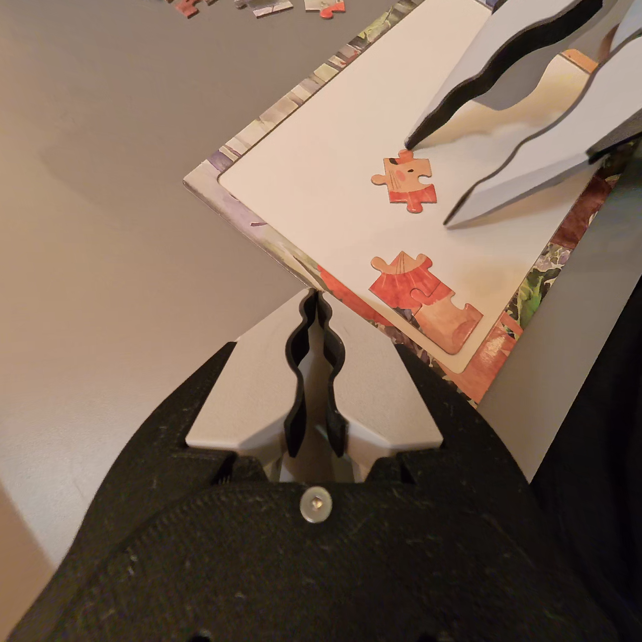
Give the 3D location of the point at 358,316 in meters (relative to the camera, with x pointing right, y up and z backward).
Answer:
(0.016, 0.002, -0.112)

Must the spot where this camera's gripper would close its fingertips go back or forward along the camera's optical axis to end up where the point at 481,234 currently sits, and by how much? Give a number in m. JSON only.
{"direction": "forward", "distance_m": 0.024}

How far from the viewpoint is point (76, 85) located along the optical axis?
0.176 metres

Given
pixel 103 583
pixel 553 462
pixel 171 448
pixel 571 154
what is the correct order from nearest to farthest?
pixel 103 583
pixel 171 448
pixel 571 154
pixel 553 462

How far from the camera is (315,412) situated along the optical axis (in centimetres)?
14.2

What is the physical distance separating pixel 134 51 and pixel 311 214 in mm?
172

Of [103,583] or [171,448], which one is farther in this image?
[171,448]

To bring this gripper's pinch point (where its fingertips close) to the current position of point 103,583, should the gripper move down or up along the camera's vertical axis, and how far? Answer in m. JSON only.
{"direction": "down", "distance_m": 0.055}

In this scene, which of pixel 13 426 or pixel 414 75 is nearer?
pixel 13 426

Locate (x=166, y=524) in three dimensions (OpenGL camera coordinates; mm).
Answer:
(-27, -36, -48)

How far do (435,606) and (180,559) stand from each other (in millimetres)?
40

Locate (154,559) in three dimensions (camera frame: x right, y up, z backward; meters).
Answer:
(-0.027, -0.039, -0.044)

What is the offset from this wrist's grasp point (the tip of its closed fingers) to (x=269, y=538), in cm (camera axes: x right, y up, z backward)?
(-0.9, -5.1, 10.7)

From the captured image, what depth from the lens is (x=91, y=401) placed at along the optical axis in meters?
0.135

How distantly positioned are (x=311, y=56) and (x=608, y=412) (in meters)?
0.301

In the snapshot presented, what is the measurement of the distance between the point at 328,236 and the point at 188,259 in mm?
84

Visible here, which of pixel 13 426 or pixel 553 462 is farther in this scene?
pixel 553 462

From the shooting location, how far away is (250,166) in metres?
0.174

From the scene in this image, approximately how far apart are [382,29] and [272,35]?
0.086m

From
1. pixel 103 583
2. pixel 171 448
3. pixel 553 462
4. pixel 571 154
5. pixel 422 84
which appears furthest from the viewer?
pixel 422 84

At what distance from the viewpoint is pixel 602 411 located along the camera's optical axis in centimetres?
15.1

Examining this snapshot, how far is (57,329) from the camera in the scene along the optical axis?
141mm

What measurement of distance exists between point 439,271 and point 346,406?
12.8cm

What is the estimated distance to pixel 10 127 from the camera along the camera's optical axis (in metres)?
0.165

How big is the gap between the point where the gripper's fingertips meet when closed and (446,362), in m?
0.082

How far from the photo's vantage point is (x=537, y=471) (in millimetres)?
150

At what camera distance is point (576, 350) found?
163mm
